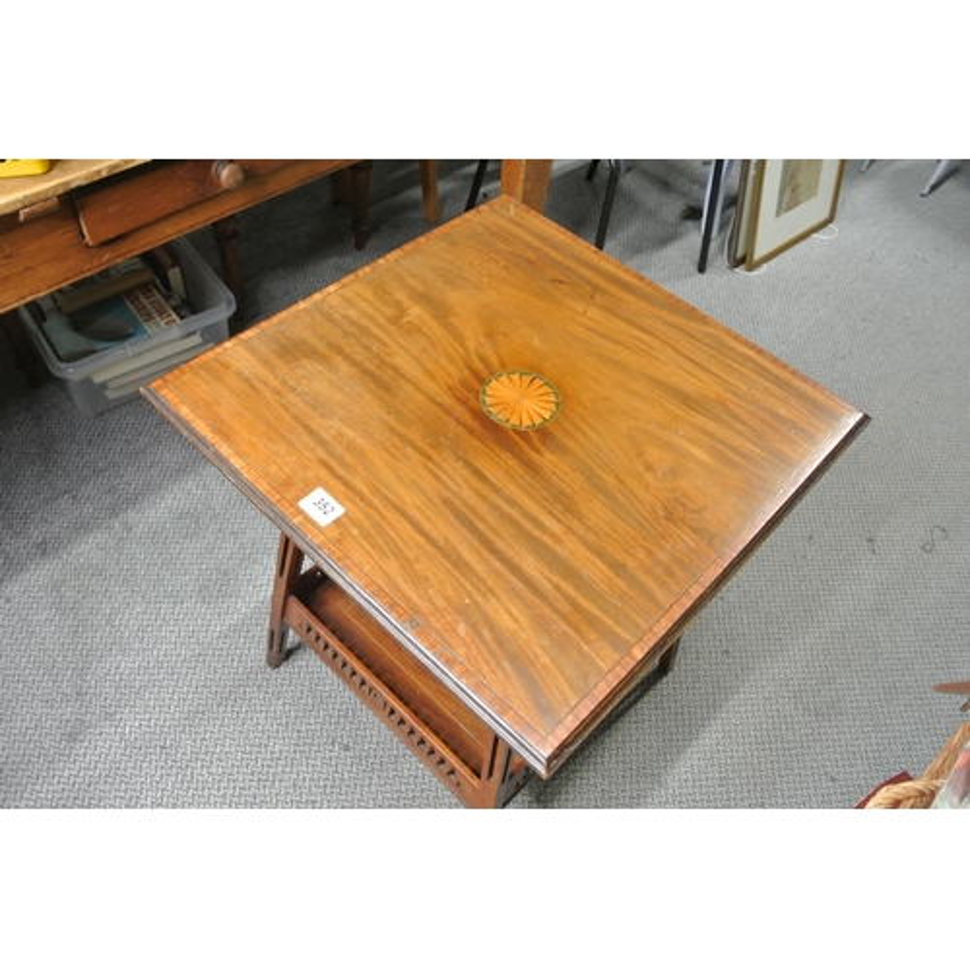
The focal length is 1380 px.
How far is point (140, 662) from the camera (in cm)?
238.2
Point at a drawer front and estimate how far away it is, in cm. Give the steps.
Location: (158, 193)
Opposite edges: (78, 218), (290, 161)
Size in pixels = √((290 − 78)² + (218 − 161)²) = 220 px
Real size ≈ 36.2 cm
Distance from the camera = focal length × real size / size in pixels = 1380 × 36.2 / 220 = 227.1 cm
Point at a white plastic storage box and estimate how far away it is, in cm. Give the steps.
Location: (146, 350)
Opposite edges: (68, 387), (231, 293)
Size in pixels = √((231 − 68)² + (387 − 293)²) = 188 px
Real size ≈ 36.6 cm
Distance from the camera = focal length × real size / size in pixels = 1380 × 36.6 / 188 = 268.7 cm
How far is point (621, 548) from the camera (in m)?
1.91
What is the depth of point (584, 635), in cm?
183.2
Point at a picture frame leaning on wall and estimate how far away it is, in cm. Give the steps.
Location: (790, 204)
Opposite edges: (745, 268), (827, 160)
Size in pixels = √((827 − 745)² + (268 − 160)²) = 136 px
Real size ≈ 31.5 cm
Distance from the camera = focal length × real size / size in pixels = 1380 × 31.5 / 136 = 319.6 cm
